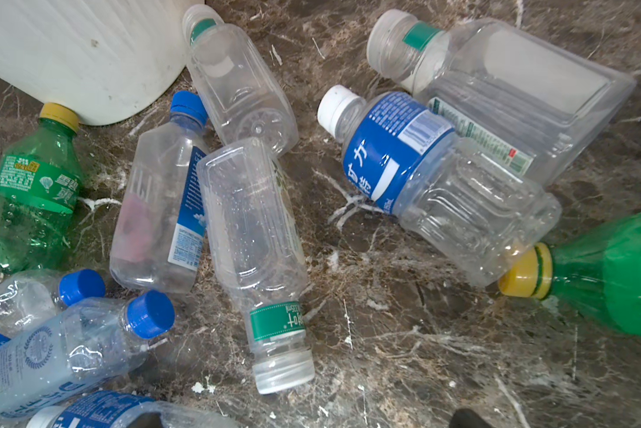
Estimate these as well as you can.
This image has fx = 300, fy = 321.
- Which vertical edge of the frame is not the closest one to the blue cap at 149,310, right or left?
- right
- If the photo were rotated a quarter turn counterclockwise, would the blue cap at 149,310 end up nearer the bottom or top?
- bottom
